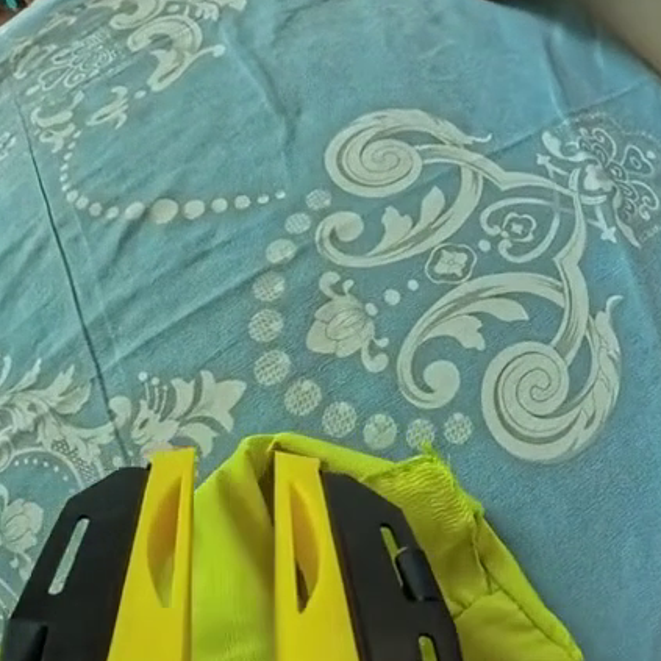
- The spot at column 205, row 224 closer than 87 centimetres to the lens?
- Yes
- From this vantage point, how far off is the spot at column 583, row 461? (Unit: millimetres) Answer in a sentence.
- In this image, the depth of the spot at column 583, row 461 is roughly 285 millimetres.
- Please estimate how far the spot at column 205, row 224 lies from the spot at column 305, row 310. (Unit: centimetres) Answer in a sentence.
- The vector from the spot at column 205, row 224 to the spot at column 305, row 310 has a length of 11.8 centimetres.
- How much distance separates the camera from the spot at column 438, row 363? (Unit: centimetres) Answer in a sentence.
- The spot at column 438, row 363 sits 31.3 centimetres from the camera.
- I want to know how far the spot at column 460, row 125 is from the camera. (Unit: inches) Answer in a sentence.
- The spot at column 460, row 125 appears at a camera distance of 15.7 inches.
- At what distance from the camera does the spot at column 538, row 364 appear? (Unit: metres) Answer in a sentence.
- The spot at column 538, row 364 appears at a camera distance of 0.312 metres.
